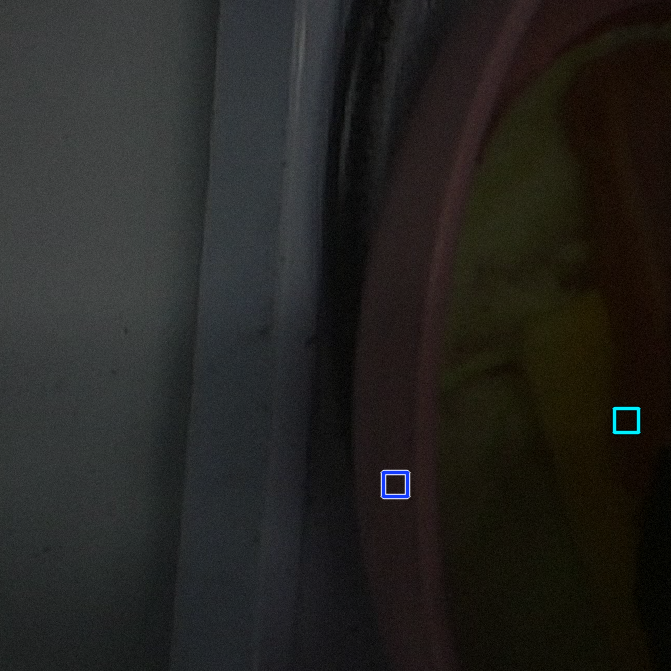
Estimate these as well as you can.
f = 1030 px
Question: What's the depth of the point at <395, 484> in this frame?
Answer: Roughly 13.6 centimeters.

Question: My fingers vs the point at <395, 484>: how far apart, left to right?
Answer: 1.1 centimeters to the right.

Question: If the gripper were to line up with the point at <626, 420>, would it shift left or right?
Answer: Right.

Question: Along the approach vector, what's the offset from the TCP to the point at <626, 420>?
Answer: Roughly 3.9 centimeters.

